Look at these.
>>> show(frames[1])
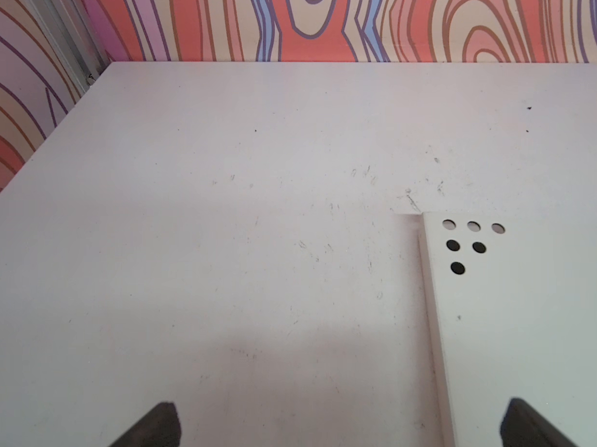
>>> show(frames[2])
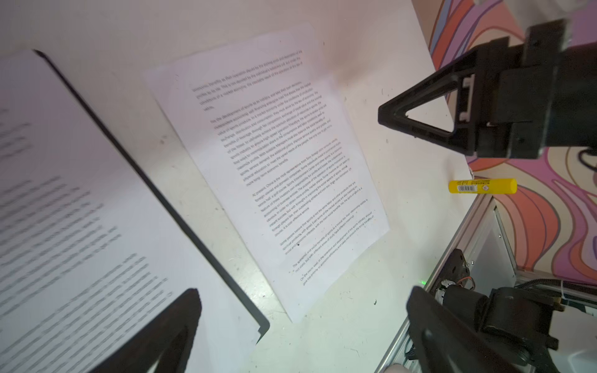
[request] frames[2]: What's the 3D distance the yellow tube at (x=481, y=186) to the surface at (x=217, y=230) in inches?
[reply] 17.7 inches.
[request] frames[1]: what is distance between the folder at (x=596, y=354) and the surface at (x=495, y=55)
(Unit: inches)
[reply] 14.3 inches.
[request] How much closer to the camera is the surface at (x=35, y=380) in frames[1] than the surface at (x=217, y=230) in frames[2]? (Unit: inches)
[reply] 1.5 inches.
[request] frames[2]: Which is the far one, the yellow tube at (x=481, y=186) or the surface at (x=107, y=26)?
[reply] The yellow tube at (x=481, y=186).
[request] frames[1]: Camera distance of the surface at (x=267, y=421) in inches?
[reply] 5.9 inches.
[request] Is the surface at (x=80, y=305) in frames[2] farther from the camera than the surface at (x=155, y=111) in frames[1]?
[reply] No.
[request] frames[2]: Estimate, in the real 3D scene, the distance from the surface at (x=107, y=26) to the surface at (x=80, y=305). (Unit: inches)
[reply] 8.5 inches.
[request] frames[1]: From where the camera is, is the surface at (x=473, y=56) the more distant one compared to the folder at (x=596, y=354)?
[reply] Yes.
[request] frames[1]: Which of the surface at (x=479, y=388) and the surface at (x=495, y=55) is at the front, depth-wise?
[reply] The surface at (x=479, y=388).
